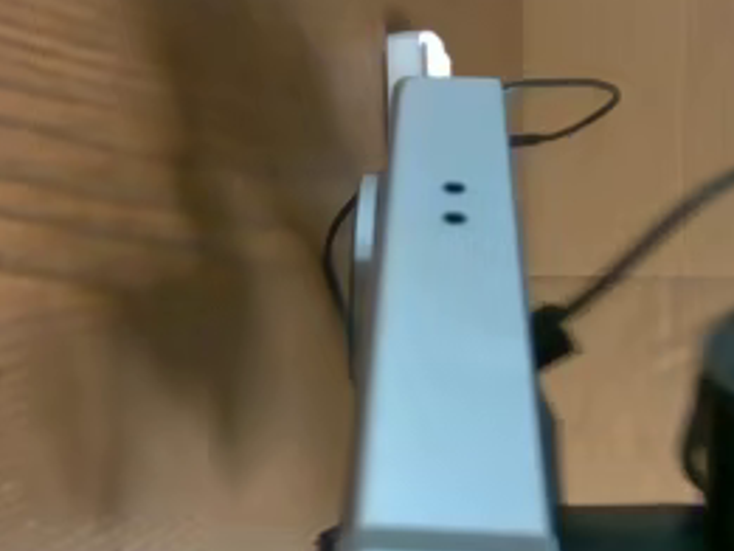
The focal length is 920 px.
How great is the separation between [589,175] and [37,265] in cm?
77.4

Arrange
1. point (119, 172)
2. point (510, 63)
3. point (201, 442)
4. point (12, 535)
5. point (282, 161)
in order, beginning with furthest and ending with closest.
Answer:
point (510, 63) > point (282, 161) > point (201, 442) > point (119, 172) > point (12, 535)

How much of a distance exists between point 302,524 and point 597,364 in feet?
1.91

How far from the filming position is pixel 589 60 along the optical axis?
0.98 metres

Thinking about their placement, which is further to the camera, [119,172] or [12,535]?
[119,172]

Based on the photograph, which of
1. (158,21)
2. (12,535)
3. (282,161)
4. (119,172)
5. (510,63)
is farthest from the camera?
(510,63)

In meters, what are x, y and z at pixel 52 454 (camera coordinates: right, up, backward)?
(-0.106, -0.060, -0.310)

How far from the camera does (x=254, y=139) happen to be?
0.45m

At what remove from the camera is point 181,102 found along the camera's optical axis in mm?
387

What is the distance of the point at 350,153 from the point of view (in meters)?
0.56

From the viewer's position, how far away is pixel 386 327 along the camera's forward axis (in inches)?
3.53

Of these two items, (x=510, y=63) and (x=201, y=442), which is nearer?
(x=201, y=442)

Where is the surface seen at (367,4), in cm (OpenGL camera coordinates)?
(0.1, 17.3, -59.0)

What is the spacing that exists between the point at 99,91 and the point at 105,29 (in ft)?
0.08

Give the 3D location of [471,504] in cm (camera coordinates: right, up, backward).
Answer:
(0.8, -1.9, -7.3)

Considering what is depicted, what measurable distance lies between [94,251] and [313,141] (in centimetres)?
20.1

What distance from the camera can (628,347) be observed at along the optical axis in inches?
38.61

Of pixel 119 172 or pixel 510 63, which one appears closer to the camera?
pixel 119 172

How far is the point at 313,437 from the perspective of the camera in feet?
1.65

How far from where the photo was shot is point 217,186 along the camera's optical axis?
1.355ft

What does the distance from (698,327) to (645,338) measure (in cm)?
5.6

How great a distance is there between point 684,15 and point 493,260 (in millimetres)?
937

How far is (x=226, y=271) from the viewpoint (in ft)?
1.38
